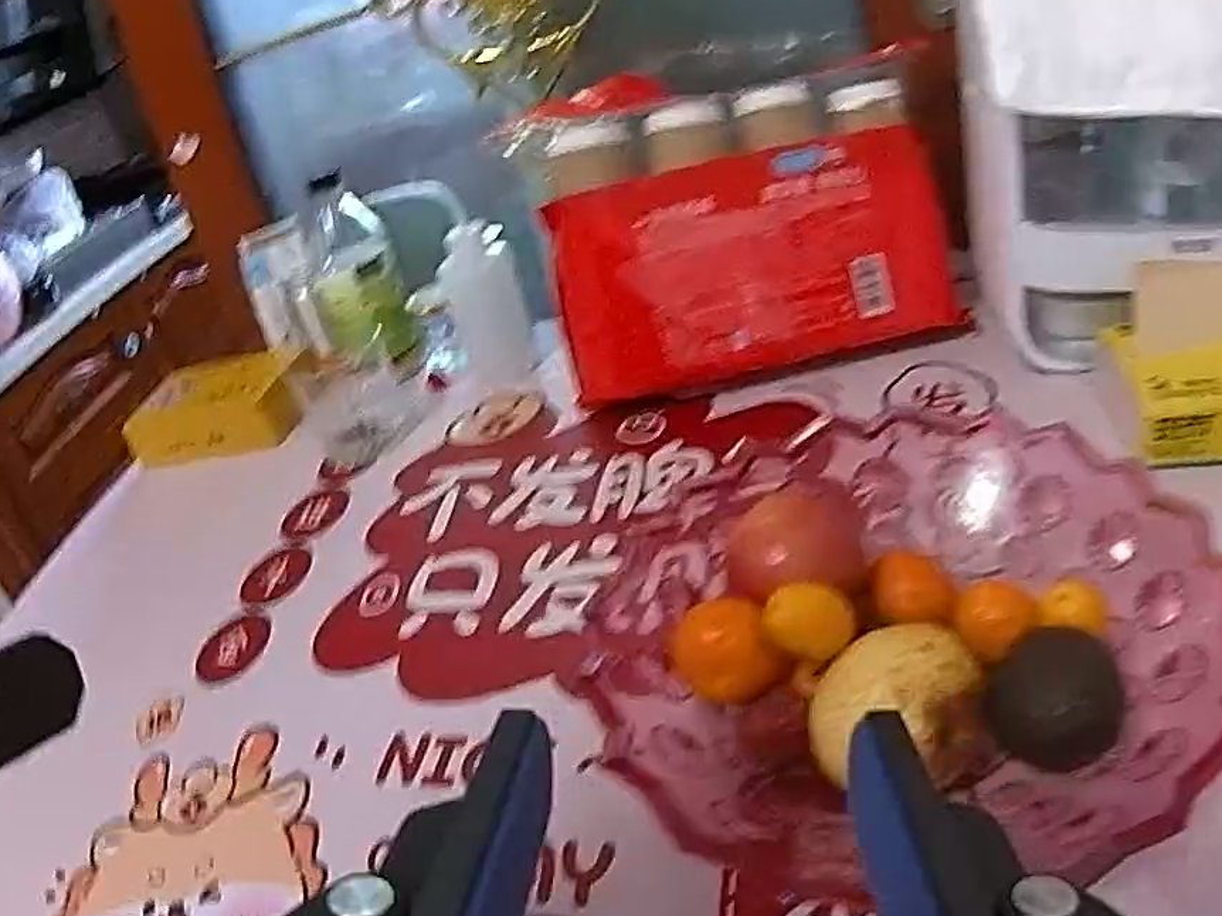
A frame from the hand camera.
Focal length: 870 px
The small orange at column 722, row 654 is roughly 3.9 cm across.
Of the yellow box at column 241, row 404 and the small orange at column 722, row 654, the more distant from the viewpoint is the yellow box.
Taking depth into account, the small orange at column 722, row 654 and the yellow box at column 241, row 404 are 54.5 cm apart.
